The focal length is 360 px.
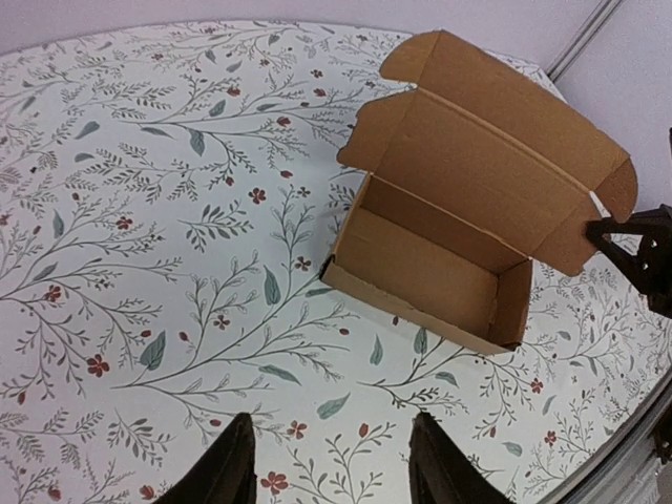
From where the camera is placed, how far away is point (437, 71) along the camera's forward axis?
0.223 m

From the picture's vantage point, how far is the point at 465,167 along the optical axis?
0.266 m

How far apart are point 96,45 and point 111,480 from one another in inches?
20.24

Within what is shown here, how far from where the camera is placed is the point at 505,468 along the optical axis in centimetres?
27.3

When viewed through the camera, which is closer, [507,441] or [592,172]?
[592,172]

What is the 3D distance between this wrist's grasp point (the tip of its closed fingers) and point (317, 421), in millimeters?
186

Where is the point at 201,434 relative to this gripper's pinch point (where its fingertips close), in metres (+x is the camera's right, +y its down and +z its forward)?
(-0.099, 0.087, 0.138)

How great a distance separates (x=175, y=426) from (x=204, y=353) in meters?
0.063

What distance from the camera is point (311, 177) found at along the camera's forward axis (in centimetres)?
35.6

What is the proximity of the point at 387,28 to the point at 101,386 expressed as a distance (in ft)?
2.130

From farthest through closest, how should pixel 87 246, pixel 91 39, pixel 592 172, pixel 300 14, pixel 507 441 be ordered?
pixel 300 14 → pixel 91 39 → pixel 507 441 → pixel 87 246 → pixel 592 172

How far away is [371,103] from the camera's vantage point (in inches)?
9.77

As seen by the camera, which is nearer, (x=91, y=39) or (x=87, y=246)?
(x=87, y=246)

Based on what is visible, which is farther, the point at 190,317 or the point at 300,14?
the point at 300,14

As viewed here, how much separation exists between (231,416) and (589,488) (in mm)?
414

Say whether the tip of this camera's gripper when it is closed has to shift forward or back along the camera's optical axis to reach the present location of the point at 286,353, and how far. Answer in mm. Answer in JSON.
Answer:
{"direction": "forward", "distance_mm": 183}

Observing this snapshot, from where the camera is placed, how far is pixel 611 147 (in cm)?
20.9

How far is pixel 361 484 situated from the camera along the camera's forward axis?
9.55 inches

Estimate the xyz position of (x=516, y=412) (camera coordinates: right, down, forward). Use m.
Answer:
(0.184, 0.166, 0.302)

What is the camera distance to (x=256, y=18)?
0.466 metres

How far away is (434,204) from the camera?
11.95 inches

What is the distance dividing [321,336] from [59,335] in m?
0.223

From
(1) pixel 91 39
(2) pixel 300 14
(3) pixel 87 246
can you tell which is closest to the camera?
(3) pixel 87 246

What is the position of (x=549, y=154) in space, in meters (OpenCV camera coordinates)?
(0.167, -0.071, 0.235)

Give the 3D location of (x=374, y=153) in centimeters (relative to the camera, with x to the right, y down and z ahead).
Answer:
(3.3, -7.5, 27.9)

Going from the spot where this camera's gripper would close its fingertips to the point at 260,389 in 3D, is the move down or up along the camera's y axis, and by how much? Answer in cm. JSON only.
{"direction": "down", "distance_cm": 5.7}

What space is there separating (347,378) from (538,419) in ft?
0.715
